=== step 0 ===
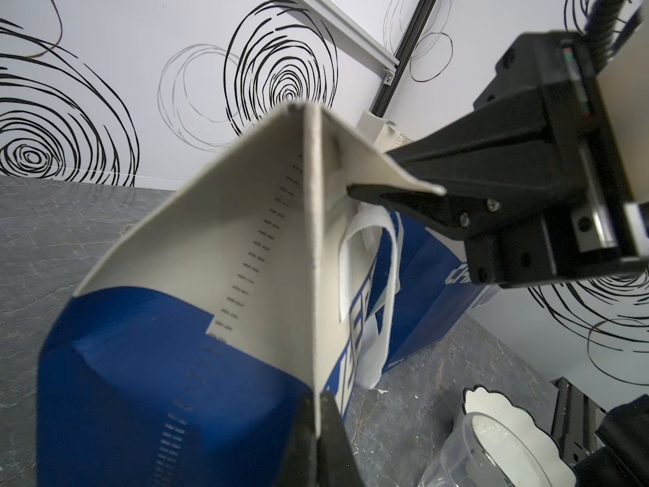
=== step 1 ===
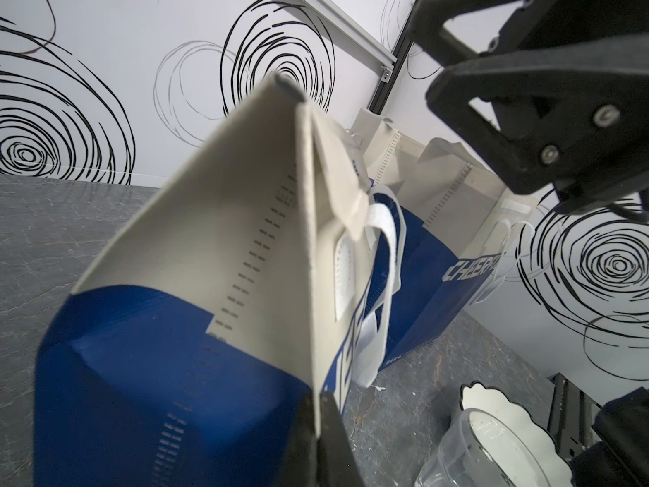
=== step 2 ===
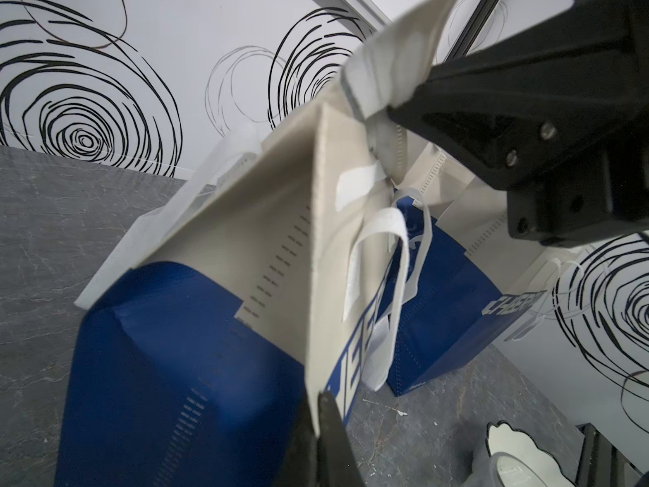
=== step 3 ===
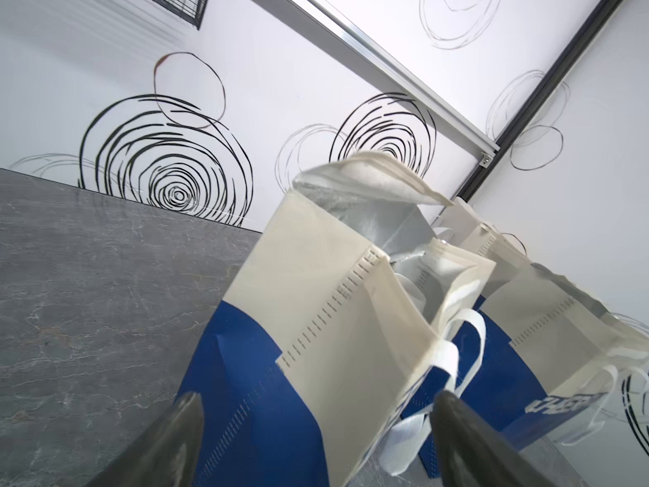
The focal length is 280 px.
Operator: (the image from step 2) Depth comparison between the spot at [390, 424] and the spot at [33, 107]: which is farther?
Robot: spot at [33, 107]
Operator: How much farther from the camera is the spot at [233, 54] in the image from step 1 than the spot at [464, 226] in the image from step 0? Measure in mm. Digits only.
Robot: 411
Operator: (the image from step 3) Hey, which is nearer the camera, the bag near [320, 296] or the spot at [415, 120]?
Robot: bag near [320, 296]
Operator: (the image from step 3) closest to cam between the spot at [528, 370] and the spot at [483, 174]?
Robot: spot at [528, 370]
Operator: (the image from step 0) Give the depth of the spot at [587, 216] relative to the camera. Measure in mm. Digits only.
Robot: 114
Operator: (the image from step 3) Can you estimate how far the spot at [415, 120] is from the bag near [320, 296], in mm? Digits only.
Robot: 687
